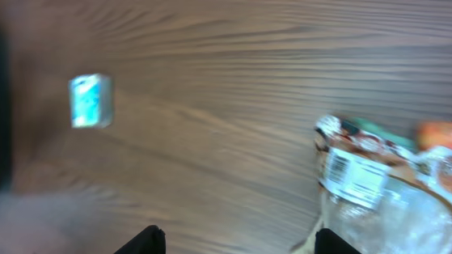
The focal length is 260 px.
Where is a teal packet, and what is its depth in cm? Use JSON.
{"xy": [89, 86], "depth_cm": 38.8}
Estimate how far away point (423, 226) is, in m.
0.22
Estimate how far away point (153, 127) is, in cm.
38.3
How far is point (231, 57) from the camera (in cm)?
32.9
